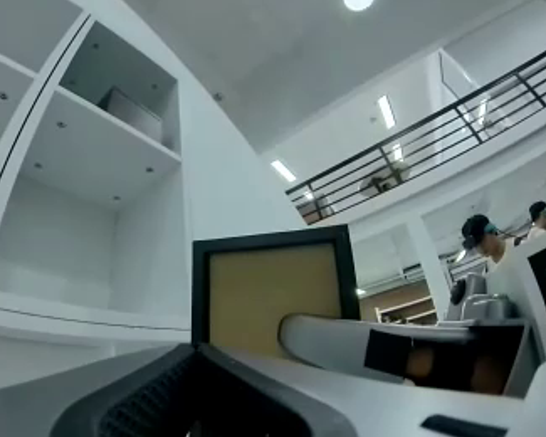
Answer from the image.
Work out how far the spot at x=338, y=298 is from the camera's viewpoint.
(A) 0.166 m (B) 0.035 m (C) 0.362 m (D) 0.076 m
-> (A) 0.166 m
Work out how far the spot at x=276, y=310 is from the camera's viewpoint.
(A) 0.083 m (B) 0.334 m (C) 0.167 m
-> (C) 0.167 m
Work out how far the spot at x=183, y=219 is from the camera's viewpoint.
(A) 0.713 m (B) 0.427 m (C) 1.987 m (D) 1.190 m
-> (B) 0.427 m
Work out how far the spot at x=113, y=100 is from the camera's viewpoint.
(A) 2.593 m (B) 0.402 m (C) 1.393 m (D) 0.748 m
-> (B) 0.402 m
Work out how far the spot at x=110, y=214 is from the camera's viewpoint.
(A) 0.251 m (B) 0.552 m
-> (B) 0.552 m
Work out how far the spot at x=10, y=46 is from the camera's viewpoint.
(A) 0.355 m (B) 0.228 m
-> (A) 0.355 m
